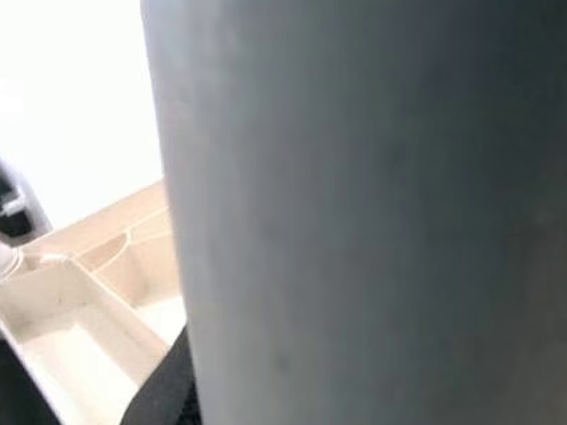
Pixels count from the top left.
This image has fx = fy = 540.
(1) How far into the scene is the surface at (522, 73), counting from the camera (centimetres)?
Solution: 4.0 cm
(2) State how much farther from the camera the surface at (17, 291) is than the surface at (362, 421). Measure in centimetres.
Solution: 32.1 cm
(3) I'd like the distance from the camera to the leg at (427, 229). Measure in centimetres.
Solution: 4.5 cm
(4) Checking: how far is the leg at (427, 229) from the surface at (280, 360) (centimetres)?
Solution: 2.1 cm
